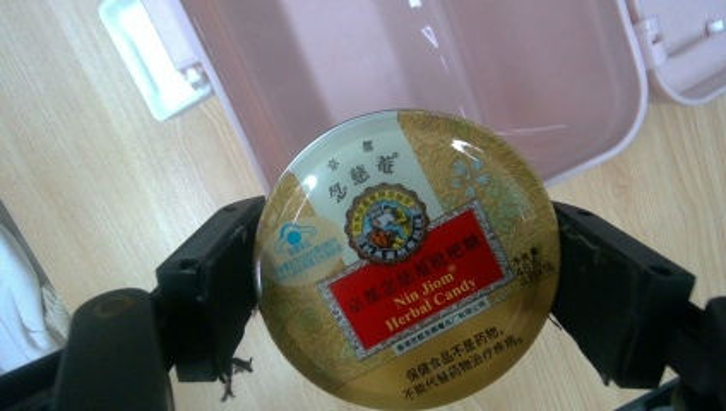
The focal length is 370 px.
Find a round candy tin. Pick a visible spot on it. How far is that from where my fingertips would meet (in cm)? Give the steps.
Where the fingertips would meet: pixel (391, 226), depth ~ 11.2 cm
Round candy tin: pixel (406, 250), depth ~ 7.7 cm
Forward = object depth - fingertip depth = 7.7 - 11.2 = -3.5 cm
Right of the fingertips ~ 0.0 cm
Down from the fingertips ~ 0.3 cm
Distance = sqrt(forward**2 + right**2 + down**2) = sqrt((-3.5)**2 + 0.0**2 + 0.3**2) = 3.5 cm
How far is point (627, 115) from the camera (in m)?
0.15
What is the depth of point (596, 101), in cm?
16.6
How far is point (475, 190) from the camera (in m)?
0.08
